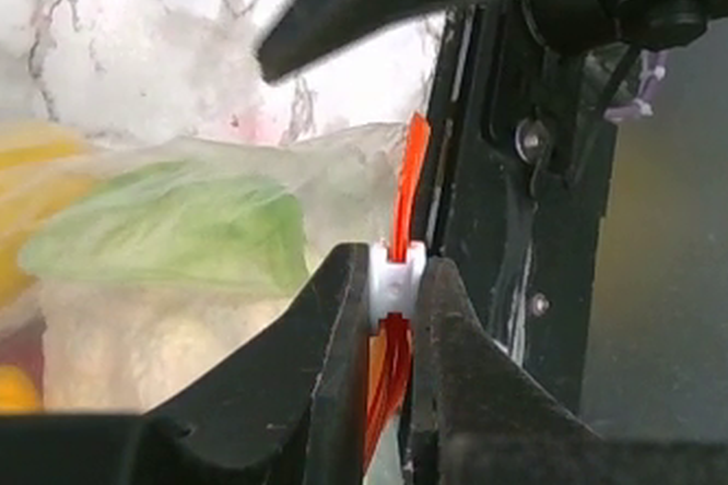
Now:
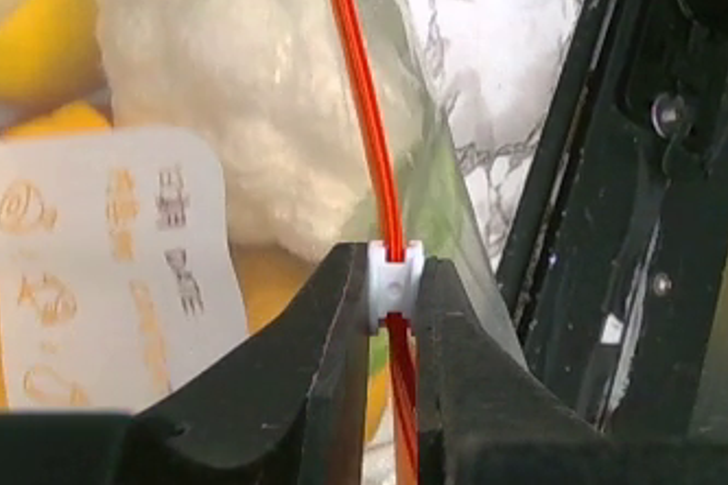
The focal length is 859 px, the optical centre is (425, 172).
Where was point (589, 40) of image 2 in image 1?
[449, 72]
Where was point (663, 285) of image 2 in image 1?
[541, 305]
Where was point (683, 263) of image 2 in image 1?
[556, 281]
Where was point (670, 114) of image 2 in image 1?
[532, 140]
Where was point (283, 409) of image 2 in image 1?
on the gripper
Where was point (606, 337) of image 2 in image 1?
hidden
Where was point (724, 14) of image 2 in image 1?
[574, 40]
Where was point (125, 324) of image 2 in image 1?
out of view
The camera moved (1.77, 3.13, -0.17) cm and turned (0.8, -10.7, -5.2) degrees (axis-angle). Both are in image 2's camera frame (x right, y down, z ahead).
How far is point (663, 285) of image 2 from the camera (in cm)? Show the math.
In image 1: (541, 305)
Lens distortion: small
Corrected for the turn = (541, 305) rotated by (-0.8, 10.7, 5.2) degrees = (697, 341)
Shift in y = 341 - 285 = 56 px
Pixels from centre = 341 - 172 = 169 px
Depth = (focal length * move down - pixels from centre * move ahead) / shift = (859 * 3.13 - 169 * (-0.17)) / 56 = (2688.67 - (-28.73)) / 56 = 2717.4 / 56 = 48.5 cm
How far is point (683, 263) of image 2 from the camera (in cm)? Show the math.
In image 1: (556, 281)
Lens distortion: small
Corrected for the turn = (556, 281) rotated by (-0.8, 10.7, 5.2) degrees = (715, 318)
Shift in y = 318 - 263 = 55 px
Pixels from centre = 318 - 172 = 146 px
Depth = (focal length * move down - pixels from centre * move ahead) / shift = (859 * 3.13 - 146 * (-0.17)) / 55 = (2688.67 - (-24.82)) / 55 = 2713.49 / 55 = 49.3 cm
